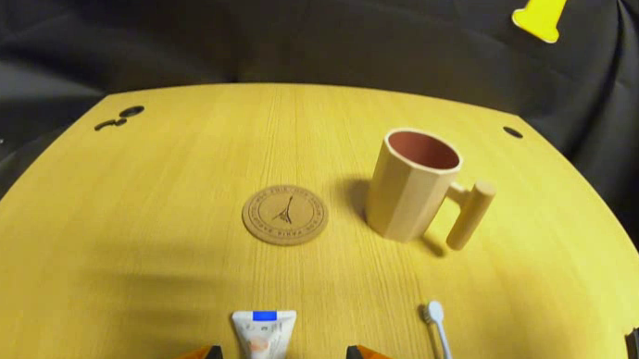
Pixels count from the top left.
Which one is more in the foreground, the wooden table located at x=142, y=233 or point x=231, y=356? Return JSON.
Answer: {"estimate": "point x=231, y=356"}
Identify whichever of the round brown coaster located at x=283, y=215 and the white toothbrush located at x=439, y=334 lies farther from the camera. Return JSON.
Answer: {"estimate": "round brown coaster"}
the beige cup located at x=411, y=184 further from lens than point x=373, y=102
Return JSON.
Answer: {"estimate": false}
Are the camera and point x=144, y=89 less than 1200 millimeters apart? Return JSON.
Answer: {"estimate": true}
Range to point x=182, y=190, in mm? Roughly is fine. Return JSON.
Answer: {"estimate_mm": 322}
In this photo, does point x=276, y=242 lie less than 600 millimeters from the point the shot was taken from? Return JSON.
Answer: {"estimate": true}
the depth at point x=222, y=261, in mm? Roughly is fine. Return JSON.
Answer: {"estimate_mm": 249}
